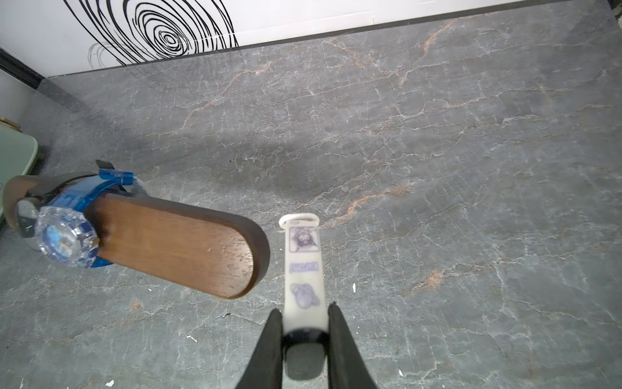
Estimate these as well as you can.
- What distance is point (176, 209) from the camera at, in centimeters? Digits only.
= 14.1
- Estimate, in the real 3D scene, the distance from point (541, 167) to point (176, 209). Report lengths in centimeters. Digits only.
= 37.1
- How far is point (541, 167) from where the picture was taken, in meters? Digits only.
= 0.247
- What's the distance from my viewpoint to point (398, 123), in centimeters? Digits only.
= 30.2
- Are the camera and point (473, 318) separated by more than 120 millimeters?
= yes
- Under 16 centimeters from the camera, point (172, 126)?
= no
